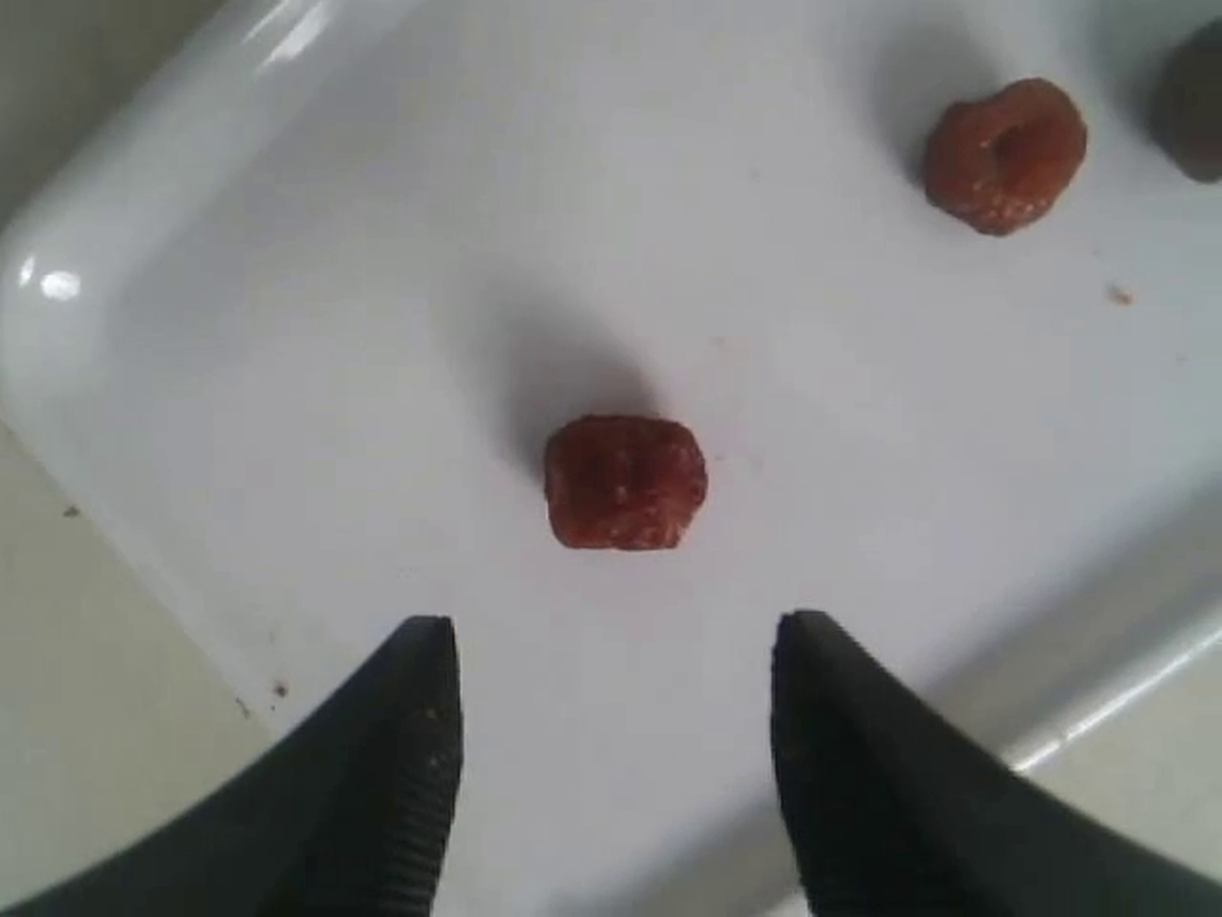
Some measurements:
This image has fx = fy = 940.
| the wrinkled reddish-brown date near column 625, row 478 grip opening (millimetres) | 28 |
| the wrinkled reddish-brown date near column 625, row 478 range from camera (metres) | 0.156 |
